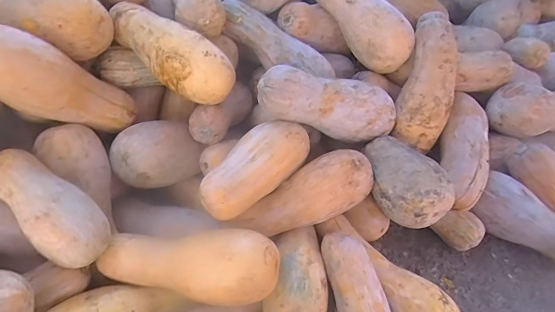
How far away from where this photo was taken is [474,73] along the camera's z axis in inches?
41.36

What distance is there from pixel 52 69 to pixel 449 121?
955 mm

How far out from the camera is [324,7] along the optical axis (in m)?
1.043

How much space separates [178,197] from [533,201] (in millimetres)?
937

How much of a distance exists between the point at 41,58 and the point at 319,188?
0.605m

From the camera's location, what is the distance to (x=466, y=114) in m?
1.014

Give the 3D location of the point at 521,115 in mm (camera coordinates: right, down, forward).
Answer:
(706, -118, 1046)

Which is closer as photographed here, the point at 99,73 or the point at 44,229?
the point at 44,229

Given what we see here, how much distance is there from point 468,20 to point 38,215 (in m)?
1.738

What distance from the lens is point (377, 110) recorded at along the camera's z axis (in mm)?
917

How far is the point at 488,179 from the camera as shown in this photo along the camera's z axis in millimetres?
968

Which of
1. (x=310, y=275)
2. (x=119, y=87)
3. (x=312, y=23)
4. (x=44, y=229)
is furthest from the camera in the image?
(x=312, y=23)

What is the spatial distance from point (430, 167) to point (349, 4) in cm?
49.4

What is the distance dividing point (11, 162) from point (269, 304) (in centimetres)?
57.6

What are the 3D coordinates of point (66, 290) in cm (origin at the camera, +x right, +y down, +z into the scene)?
(-42.4, 27.0, 72.5)

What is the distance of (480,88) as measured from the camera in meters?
1.092

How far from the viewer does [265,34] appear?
0.999 meters

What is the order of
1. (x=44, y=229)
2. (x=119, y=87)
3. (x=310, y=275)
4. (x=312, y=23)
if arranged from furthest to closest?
(x=312, y=23), (x=119, y=87), (x=310, y=275), (x=44, y=229)

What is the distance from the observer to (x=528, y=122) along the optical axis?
106.4 cm

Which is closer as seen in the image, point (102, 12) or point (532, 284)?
point (102, 12)

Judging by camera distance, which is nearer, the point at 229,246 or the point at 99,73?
the point at 229,246

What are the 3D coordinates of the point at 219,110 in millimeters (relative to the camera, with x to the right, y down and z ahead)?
(-146, -116, 908)

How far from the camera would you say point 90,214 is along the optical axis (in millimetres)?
694
